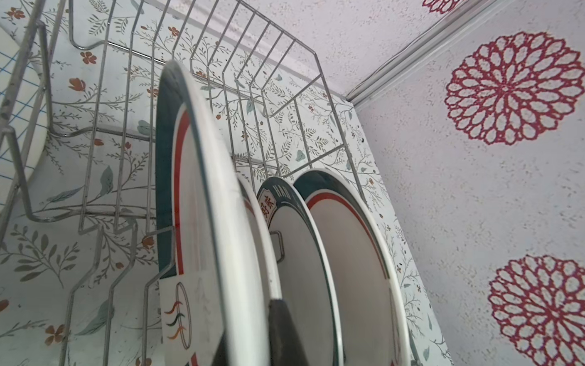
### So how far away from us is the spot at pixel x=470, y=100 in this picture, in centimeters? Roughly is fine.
roughly 62 cm

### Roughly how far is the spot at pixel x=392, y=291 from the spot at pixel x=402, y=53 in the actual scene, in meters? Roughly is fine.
roughly 0.67 m

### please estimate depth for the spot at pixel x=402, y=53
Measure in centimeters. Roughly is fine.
roughly 70 cm

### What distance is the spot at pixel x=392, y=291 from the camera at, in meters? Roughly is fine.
roughly 0.18 m

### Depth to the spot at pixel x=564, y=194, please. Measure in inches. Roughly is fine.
roughly 21 in

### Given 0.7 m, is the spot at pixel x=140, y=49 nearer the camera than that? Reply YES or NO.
YES

